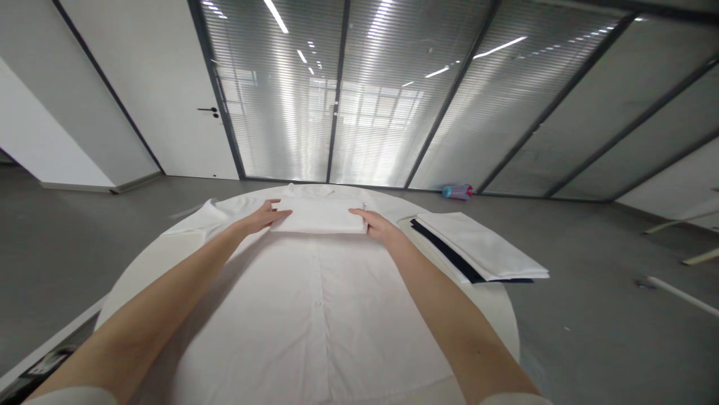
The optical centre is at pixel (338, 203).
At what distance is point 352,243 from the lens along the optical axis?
0.47 meters

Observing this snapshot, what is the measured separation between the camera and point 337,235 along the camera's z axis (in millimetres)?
490

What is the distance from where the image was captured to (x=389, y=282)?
1.169 ft

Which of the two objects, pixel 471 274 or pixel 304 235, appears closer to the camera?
pixel 471 274

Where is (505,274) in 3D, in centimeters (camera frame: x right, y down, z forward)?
(30.0, 17.0, 32.0)

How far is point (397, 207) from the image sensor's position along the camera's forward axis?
63.5 centimetres

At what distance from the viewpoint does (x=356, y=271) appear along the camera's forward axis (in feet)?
1.24

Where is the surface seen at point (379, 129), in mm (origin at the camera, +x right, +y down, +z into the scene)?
(1446, -3368, 6222)

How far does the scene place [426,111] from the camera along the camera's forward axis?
457.6 cm

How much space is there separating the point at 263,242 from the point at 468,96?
336.0cm

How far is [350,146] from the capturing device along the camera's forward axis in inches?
240.12

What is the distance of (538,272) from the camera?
1.125 ft

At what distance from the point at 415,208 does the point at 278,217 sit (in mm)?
475

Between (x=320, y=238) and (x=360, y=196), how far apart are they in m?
0.29

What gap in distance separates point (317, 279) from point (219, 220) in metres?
0.36

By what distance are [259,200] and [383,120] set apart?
6952 mm

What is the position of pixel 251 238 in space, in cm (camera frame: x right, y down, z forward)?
(-21.9, 11.8, 44.6)

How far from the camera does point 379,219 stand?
412 mm

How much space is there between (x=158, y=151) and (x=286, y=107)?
2.19 m
